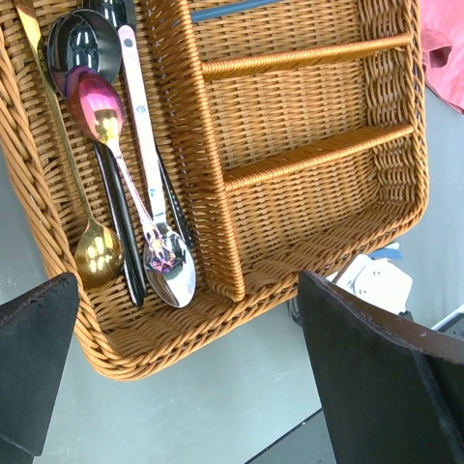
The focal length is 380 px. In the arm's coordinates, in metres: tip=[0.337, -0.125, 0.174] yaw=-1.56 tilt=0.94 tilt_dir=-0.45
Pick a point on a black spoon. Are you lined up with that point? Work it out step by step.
Black spoon: pixel (87, 43)
Spot straight below the gripper: (88, 250)
Offset right in the picture ≈ -0.005 m
Offset up in the picture ≈ 0.132 m
Picture right, in the arm's axes = (cos(yaw), sin(yaw)) = (cos(-1.56), sin(-1.56)) = (0.011, -1.000)
Picture up, in the arm's axes = (-sin(yaw), cos(yaw)) = (1.000, 0.011)
Move = offset right × picture right + offset up × picture up = -0.005 × (0.011, -1.000) + 0.132 × (1.000, 0.011) = (0.132, 0.006) m
Goal = tip + move = (0.337, -0.125) + (0.132, 0.006) = (0.469, -0.119) m
Distance to move = √(0.132² + 0.006²) = 0.132 m
Lined up (within 0.02 m)? 0.132 ≥ 0.02, so no
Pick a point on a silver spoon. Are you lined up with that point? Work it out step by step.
Silver spoon: pixel (171, 275)
Spot straight below the gripper: (88, 250)
Offset right in the picture ≈ 0.062 m
Offset up in the picture ≈ -0.024 m
Picture right, in the arm's axes = (cos(yaw), sin(yaw)) = (cos(-1.56), sin(-1.56)) = (0.011, -1.000)
Picture up, in the arm's axes = (-sin(yaw), cos(yaw)) = (1.000, 0.011)
Move = offset right × picture right + offset up × picture up = 0.062 × (0.011, -1.000) + (-0.024) × (1.000, 0.011) = (-0.023, -0.062) m
Goal = tip + move = (0.337, -0.125) + (-0.023, -0.062) = (0.314, -0.187) m
Distance to move = √((-0.023)² + (-0.062)²) = 0.066 m
Lined up (within 0.02 m)? 0.066 ≥ 0.02, so no
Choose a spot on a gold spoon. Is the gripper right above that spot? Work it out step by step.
Gold spoon: pixel (99, 253)
Spot straight below the gripper: (88, 250)
Offset right in the picture ≈ 0.008 m
Offset up in the picture ≈ -0.003 m
Picture right, in the arm's axes = (cos(yaw), sin(yaw)) = (cos(-1.56), sin(-1.56)) = (0.011, -1.000)
Picture up, in the arm's axes = (-sin(yaw), cos(yaw)) = (1.000, 0.011)
Move = offset right × picture right + offset up × picture up = 0.008 × (0.011, -1.000) + (-0.003) × (1.000, 0.011) = (-0.003, -0.008) m
Goal = tip + move = (0.337, -0.125) + (-0.003, -0.008) = (0.334, -0.133) m
Distance to move = √((-0.003)² + (-0.008)²) = 0.009 m
Lined up (within 0.02 m)? 0.009 < 0.02, so yes
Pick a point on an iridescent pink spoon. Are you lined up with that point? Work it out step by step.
Iridescent pink spoon: pixel (97, 106)
Spot straight below the gripper: (88, 250)
Offset right in the picture ≈ 0.003 m
Offset up in the picture ≈ 0.096 m
Picture right, in the arm's axes = (cos(yaw), sin(yaw)) = (cos(-1.56), sin(-1.56)) = (0.011, -1.000)
Picture up, in the arm's axes = (-sin(yaw), cos(yaw)) = (1.000, 0.011)
Move = offset right × picture right + offset up × picture up = 0.003 × (0.011, -1.000) + 0.096 × (1.000, 0.011) = (0.096, -0.002) m
Goal = tip + move = (0.337, -0.125) + (0.096, -0.002) = (0.433, -0.127) m
Distance to move = √(0.096² + (-0.002)²) = 0.096 m
Lined up (within 0.02 m)? 0.096 ≥ 0.02, so no
